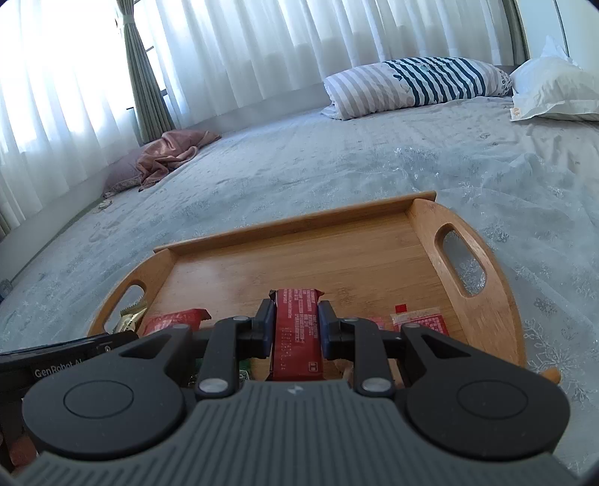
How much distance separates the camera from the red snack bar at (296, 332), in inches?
approximately 4.4 inches
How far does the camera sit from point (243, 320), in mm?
approximately 93 millimeters
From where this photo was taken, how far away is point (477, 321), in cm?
approximately 15.2 centimeters
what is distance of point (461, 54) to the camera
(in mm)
approximately 1127 millimeters
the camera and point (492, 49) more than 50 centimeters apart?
yep
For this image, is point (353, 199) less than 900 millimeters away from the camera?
yep
